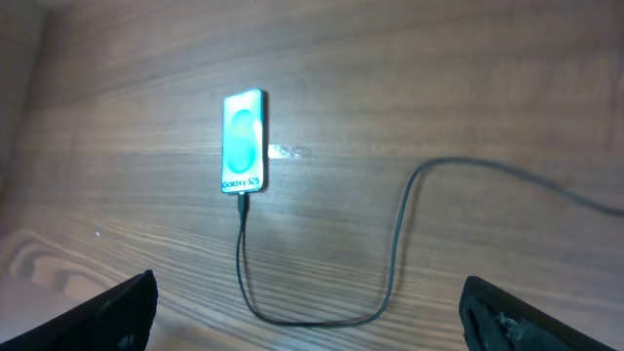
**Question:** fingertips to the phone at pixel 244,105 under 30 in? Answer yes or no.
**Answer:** yes

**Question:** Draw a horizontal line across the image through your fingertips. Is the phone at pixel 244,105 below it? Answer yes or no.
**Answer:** no

